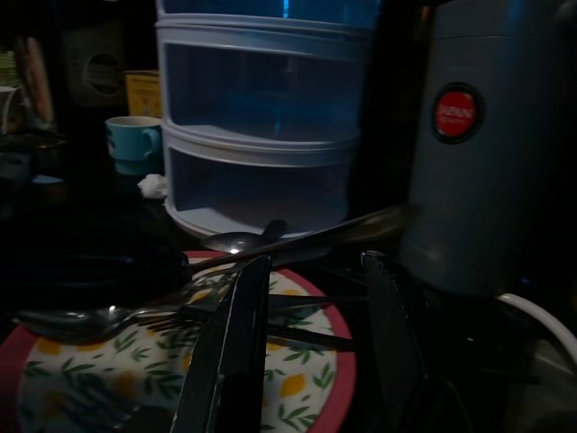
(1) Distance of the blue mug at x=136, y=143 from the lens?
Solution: about 0.525 m
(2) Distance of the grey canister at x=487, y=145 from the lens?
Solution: about 0.272 m
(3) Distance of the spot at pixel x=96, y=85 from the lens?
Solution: about 0.596 m
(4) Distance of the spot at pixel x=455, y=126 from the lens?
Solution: about 0.281 m
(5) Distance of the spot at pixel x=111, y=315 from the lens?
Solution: about 0.243 m
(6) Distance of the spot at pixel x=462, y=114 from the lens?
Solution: about 0.275 m
